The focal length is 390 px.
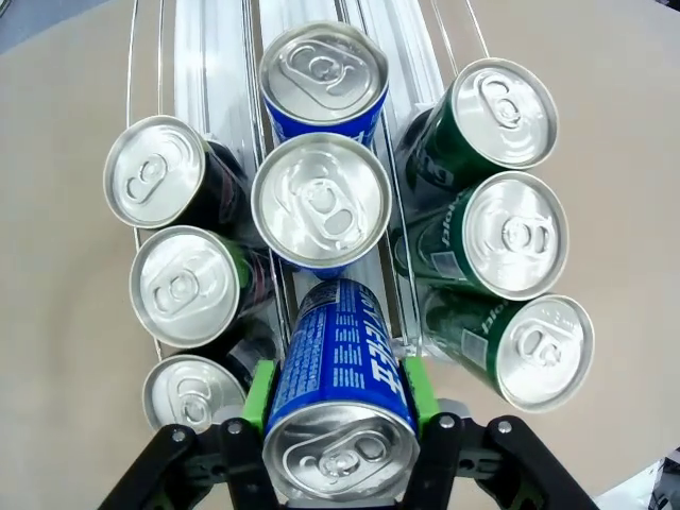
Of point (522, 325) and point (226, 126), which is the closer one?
point (522, 325)

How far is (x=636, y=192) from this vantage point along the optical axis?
11.65 inches

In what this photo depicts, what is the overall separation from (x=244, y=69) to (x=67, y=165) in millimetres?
178

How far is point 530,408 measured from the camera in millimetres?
143

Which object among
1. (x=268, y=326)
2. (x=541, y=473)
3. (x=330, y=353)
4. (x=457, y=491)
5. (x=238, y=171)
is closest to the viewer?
(x=541, y=473)

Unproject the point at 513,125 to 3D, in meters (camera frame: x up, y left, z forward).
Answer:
(0.056, -0.072, 0.144)

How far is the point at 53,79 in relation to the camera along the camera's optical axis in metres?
0.268

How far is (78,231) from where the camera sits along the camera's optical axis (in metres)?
0.271

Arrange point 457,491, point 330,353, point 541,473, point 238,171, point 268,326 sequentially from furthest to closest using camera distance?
point 457,491
point 268,326
point 238,171
point 330,353
point 541,473

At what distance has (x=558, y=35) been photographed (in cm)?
29.3

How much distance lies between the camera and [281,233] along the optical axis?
0.452 ft

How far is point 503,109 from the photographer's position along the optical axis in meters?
0.144

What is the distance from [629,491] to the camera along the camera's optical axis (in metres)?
0.328

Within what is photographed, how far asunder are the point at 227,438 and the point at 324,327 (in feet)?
0.206

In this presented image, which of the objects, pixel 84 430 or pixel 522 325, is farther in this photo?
pixel 84 430

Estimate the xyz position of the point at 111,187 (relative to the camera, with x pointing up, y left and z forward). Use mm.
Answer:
(33, 107, 153)

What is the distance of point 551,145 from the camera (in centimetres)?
14.5

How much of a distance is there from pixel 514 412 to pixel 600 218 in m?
0.191

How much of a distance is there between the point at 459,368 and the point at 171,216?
0.237 metres

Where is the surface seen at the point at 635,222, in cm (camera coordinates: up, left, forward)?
(3.5, -28.7, 29.6)

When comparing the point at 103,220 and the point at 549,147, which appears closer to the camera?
the point at 549,147

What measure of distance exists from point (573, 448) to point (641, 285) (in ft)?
0.570

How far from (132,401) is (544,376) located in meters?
0.301
